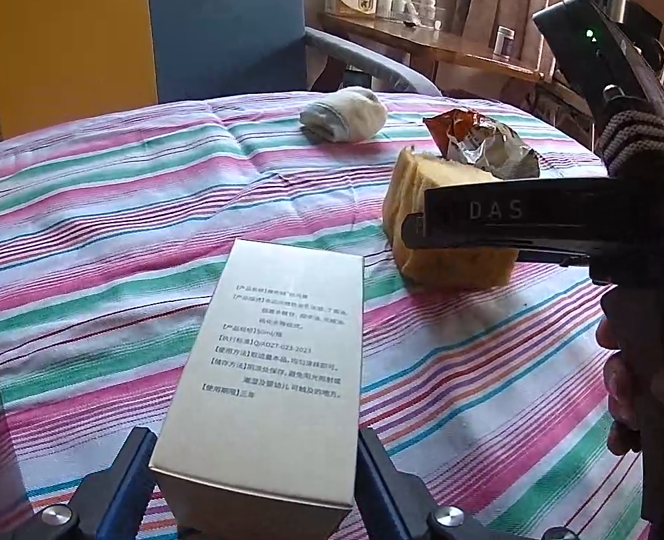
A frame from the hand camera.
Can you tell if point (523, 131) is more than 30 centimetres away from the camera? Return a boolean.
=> true
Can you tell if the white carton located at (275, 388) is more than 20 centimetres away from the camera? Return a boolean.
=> false
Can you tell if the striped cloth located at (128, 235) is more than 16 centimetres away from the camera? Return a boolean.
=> true
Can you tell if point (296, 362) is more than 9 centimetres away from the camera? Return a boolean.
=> true
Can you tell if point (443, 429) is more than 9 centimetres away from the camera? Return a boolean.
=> true
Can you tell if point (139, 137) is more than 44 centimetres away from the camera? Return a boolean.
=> false
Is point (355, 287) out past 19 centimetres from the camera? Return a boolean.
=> false
